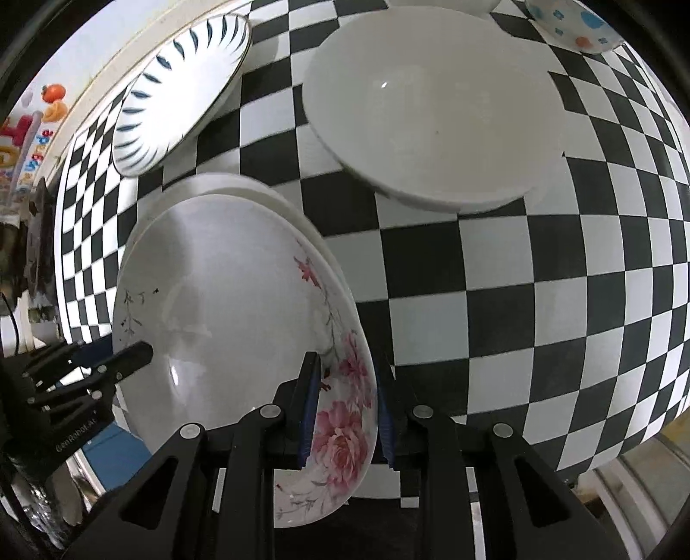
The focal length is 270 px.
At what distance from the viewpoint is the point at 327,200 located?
142mm

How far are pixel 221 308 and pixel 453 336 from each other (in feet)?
0.43

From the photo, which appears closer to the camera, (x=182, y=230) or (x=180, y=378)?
(x=182, y=230)

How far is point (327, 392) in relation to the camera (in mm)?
119

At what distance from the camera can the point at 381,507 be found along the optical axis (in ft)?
0.52

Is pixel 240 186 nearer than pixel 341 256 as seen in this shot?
Yes

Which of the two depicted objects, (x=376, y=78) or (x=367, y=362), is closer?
(x=367, y=362)

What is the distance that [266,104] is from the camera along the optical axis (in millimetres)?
143

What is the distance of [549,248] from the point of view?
117mm

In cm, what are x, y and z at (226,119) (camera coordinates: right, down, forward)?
(-8.7, -13.0, 15.1)

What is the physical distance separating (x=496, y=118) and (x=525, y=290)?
10.0 cm

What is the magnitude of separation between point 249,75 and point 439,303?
21.5 centimetres

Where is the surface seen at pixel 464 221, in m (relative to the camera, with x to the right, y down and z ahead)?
(0.064, -0.039, 0.127)

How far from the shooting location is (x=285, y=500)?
0.381 feet

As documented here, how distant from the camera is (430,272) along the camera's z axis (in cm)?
13.4

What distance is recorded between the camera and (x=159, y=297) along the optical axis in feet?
0.48

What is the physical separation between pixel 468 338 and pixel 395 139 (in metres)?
0.12

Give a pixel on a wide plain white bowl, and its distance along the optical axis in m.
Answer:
[436, 112], 0.119 m
